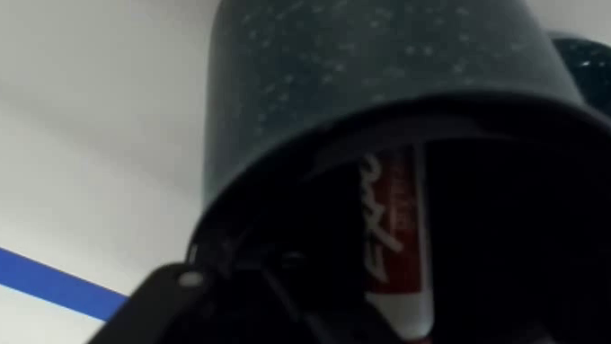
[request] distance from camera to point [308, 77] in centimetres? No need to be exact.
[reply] 12 cm
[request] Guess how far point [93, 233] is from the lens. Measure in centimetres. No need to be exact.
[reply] 26 cm
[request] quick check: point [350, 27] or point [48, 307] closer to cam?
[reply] point [350, 27]
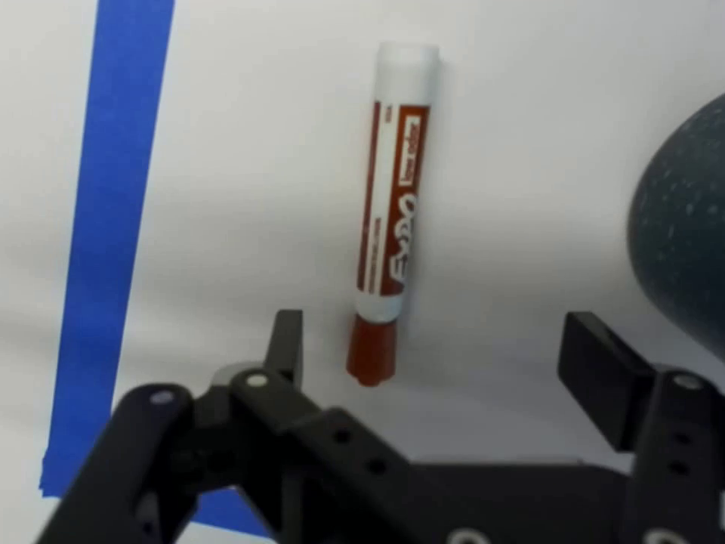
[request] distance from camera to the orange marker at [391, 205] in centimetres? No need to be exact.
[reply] 18 cm
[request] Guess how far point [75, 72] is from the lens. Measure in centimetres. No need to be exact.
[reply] 18 cm
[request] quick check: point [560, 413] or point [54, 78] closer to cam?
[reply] point [54, 78]
